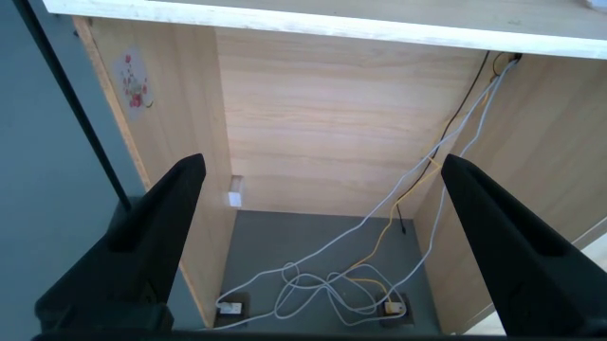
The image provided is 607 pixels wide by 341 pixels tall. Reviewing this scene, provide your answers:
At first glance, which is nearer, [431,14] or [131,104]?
[431,14]

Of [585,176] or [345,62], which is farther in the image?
[345,62]

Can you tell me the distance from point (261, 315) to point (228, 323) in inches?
4.30

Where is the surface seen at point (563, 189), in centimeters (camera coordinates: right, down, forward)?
(52.5, 1.9, 64.5)

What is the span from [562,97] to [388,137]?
0.454 meters

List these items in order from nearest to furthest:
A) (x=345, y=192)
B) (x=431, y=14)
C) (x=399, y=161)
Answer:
(x=431, y=14)
(x=399, y=161)
(x=345, y=192)

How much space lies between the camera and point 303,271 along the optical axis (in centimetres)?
116.5

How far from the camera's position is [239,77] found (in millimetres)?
867

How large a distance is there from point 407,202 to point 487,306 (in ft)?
1.554

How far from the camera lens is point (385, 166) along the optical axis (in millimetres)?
1123

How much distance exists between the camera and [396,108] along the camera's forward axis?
37.21 inches

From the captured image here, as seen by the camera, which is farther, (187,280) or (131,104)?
(187,280)

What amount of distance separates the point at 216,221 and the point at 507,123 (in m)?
0.835

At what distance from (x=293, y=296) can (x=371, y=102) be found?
0.699 meters

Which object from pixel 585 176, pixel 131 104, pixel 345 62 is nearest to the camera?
pixel 131 104

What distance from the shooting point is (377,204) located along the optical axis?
1.274m

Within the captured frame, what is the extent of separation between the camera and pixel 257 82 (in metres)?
0.880

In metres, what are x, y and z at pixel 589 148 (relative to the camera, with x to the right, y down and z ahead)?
(0.534, -0.061, 0.598)

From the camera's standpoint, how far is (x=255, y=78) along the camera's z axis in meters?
0.868

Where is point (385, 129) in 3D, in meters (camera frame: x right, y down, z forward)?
(0.255, -0.159, 1.003)

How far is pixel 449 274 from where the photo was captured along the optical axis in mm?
1044

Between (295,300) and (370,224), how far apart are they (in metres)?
0.431

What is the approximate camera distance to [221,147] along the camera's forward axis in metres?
0.933
